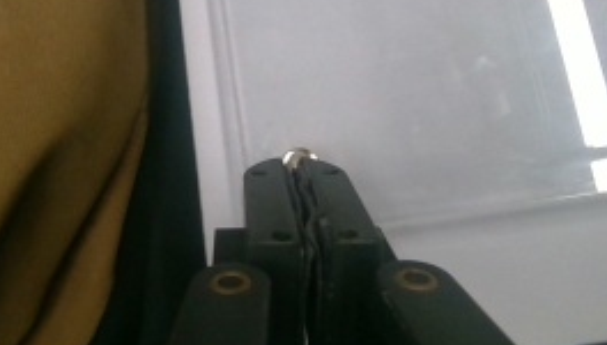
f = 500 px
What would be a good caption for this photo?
A black gripper with a small shiny item at its fingertips.
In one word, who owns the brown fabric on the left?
Unknown
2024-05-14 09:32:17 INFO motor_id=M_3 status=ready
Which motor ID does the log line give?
The log line gives the motor ID as M_3.
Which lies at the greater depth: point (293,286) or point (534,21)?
Point (534,21), by depth.
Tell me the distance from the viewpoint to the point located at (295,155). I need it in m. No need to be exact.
Close to 0.11 metres.
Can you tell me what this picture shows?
A black two-fingered gripper is closed around or against a small shiny object, with a pale, glossy surface behind it and brown fabric on the left.
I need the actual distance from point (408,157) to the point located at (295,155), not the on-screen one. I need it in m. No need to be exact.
Best guess: 0.03 metres.
